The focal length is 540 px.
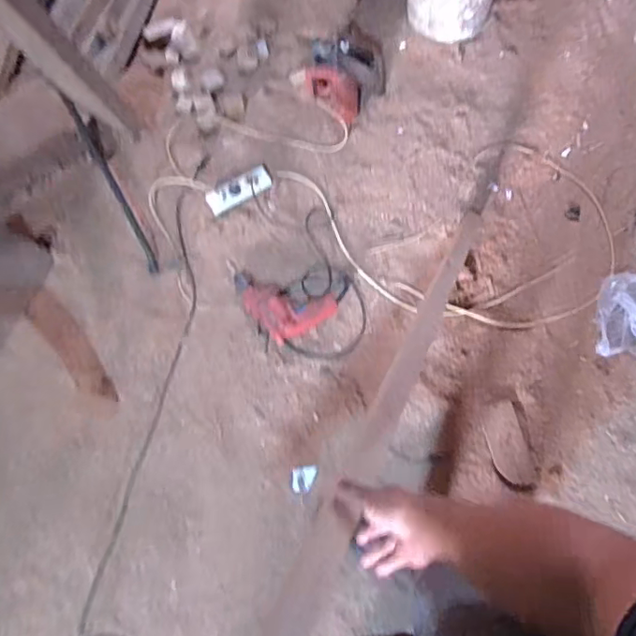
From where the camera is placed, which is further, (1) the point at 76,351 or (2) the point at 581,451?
(1) the point at 76,351

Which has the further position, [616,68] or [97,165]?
[616,68]

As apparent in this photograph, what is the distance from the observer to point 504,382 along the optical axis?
4.540 ft

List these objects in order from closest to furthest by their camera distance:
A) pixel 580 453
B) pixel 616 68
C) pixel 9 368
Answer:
pixel 580 453
pixel 9 368
pixel 616 68

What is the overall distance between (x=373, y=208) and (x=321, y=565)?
0.941 metres

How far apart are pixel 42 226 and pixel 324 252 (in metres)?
0.727

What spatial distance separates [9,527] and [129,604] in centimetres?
33.5

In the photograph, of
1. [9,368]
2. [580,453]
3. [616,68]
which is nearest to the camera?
[580,453]

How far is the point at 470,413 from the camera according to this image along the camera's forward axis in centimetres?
137.5

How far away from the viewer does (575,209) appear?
1.501 metres

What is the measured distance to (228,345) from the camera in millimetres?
1503

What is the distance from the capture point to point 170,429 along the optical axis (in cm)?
144.8

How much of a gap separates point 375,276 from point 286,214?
1.045ft

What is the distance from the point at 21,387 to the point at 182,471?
18.65 inches

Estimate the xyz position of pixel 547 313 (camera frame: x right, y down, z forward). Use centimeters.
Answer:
(63.1, -1.6, 142.5)

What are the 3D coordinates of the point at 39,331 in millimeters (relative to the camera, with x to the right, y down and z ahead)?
(-707, 23, 1481)

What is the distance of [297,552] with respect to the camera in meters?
1.335

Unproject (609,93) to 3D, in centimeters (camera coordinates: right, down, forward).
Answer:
(94.3, -72.8, 159.0)

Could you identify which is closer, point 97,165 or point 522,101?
point 97,165

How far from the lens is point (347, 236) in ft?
5.104

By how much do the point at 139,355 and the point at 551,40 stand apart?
5.259 ft

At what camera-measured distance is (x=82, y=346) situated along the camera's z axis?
154.9 cm

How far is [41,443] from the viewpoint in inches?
57.71
